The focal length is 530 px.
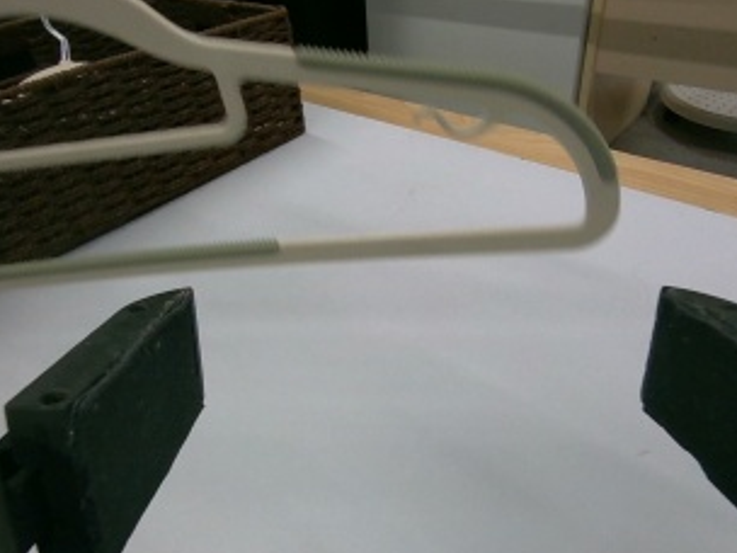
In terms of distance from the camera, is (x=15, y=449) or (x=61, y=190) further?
(x=61, y=190)

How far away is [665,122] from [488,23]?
0.783 meters

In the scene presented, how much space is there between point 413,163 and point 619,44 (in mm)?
1148

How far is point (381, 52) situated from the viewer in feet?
5.515

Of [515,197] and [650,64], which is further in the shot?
[650,64]

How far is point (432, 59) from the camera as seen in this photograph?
5.258ft

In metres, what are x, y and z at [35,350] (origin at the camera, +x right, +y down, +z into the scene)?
(-0.208, 0.046, 0.330)

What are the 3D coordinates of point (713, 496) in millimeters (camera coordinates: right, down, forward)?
(145, 92, 217)

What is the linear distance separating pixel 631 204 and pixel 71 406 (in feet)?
1.331

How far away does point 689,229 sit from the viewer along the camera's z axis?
14.16 inches

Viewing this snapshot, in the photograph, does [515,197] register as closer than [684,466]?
No

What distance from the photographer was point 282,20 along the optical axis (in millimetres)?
476

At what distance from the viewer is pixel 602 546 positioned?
0.208 metres

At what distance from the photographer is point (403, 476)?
0.790ft

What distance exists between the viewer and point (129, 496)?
0.074 metres

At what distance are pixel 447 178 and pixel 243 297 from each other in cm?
20.4

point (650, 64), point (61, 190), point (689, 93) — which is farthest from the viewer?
point (689, 93)

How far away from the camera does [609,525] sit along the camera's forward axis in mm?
214

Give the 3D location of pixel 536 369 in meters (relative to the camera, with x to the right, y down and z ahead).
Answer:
(0.090, 0.050, 0.281)

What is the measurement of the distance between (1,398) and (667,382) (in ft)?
1.117

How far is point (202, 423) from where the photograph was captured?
0.904 ft

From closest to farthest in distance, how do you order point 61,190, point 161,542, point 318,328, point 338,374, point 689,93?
point 161,542 → point 338,374 → point 318,328 → point 61,190 → point 689,93

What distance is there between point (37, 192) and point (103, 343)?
0.370 metres
